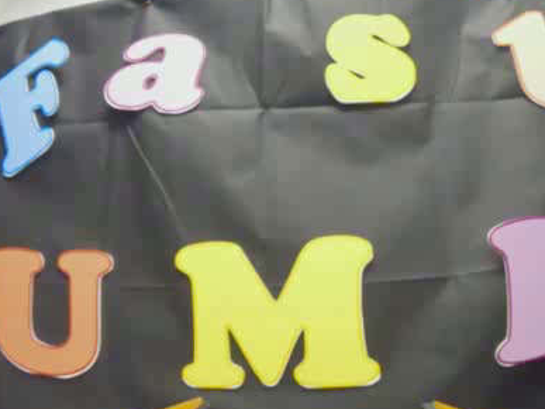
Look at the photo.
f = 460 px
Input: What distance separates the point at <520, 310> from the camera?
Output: I'd say 0.697 m.
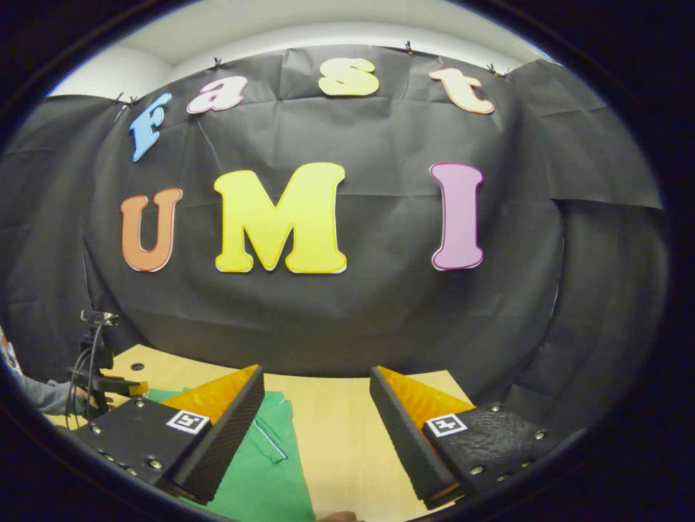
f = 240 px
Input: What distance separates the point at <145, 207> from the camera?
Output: I'd say 0.529 m.
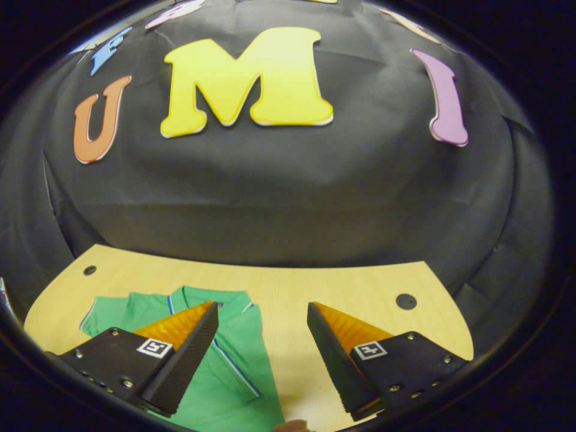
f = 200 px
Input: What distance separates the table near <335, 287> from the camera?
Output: I'd say 0.380 m.
